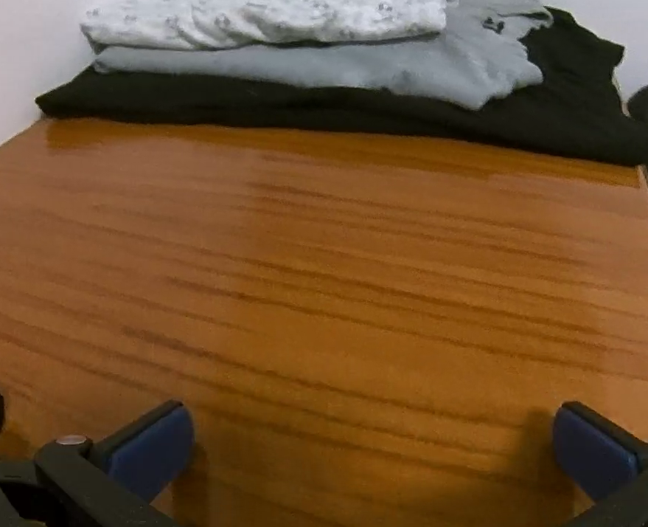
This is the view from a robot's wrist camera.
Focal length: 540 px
pixel [494, 136] camera distance:
25.5 centimetres
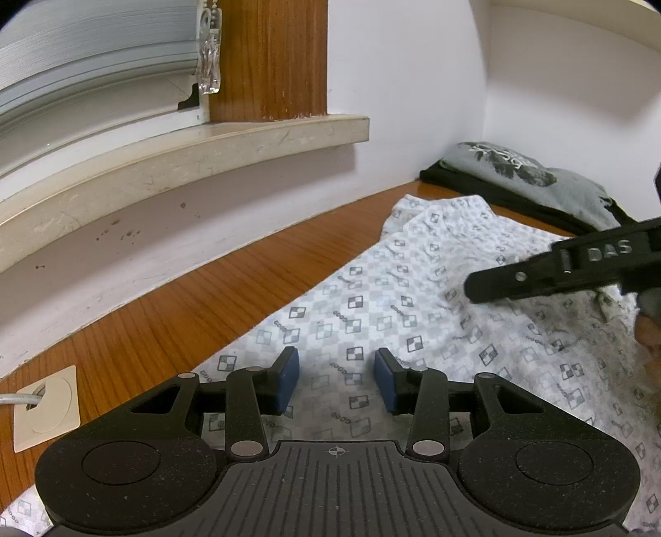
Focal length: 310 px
pixel [550, 101] camera distance:
51.7 centimetres
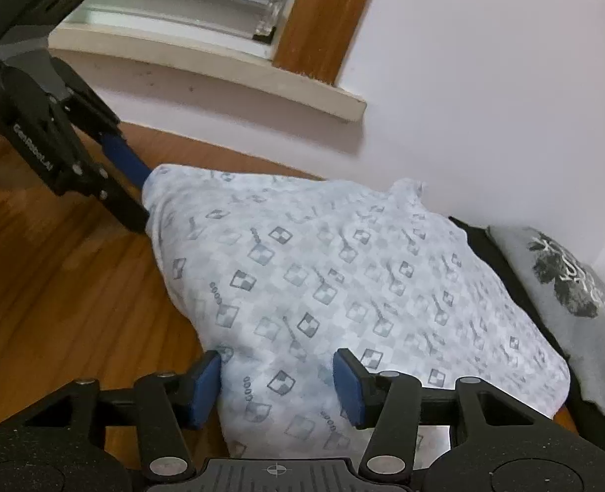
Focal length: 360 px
pixel [368, 26] camera distance:
36.3 centimetres
